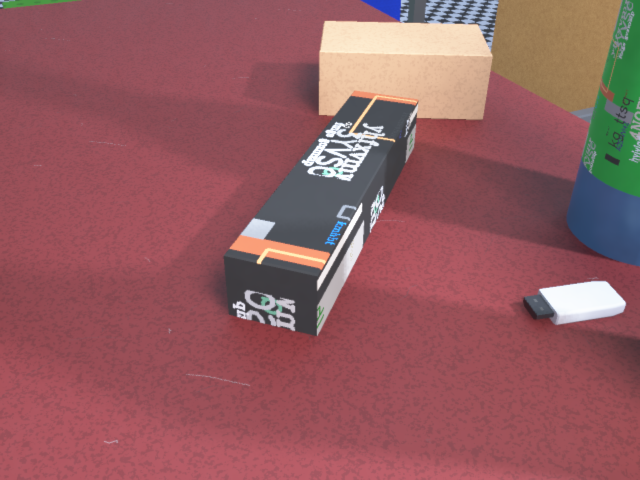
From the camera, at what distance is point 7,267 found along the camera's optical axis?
0.351 m

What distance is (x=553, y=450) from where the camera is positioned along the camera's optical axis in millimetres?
259

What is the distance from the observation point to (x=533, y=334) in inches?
12.30

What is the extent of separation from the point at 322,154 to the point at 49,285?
0.527 feet

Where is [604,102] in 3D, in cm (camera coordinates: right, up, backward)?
(14.4, 7.0, -34.0)

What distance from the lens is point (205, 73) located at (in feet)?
1.906

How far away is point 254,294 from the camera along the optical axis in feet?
1.010

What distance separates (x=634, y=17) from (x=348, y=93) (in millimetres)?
226

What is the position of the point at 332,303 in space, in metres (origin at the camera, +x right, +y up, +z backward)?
(0.006, -0.031, -0.325)

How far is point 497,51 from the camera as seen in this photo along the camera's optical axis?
2.148 meters

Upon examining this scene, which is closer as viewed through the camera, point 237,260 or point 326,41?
point 237,260

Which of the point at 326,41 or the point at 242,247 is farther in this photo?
the point at 326,41

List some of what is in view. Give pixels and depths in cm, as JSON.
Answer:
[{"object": "plug", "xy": [575, 302], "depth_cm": 32.0}]

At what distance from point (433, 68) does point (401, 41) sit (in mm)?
36

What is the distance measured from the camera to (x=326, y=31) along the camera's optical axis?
0.519 m

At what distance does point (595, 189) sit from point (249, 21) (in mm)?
459

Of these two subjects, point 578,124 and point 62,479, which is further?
point 578,124

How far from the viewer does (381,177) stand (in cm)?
38.0
